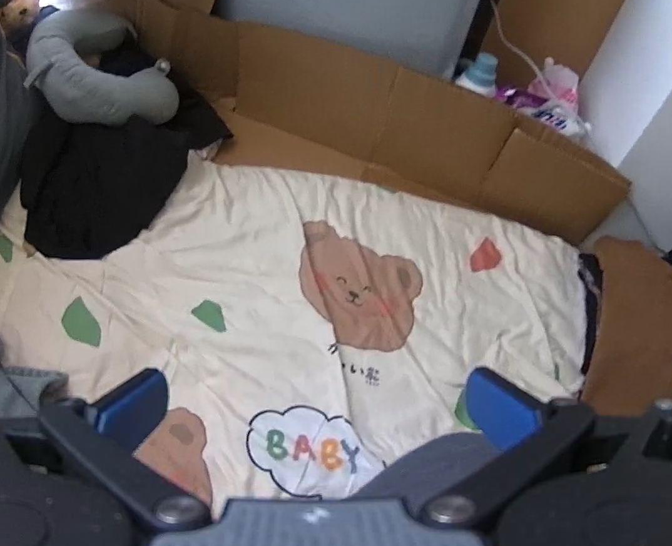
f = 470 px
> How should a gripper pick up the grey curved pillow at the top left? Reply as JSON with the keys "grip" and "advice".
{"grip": "gentle", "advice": "Close around one of the padded arms and lift slowly, without catching the cloth underneath."}
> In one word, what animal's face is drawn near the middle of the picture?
Bear
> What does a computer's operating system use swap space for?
Holding memory pages moved out of RAM
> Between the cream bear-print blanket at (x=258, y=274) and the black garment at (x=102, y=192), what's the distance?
Approximately 24.3 centimetres.
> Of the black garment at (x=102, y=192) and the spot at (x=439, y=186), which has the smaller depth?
The black garment at (x=102, y=192).
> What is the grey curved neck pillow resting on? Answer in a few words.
Black fabric
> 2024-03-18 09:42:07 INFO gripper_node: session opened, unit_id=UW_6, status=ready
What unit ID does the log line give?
The unit ID in the log line is UW_6.
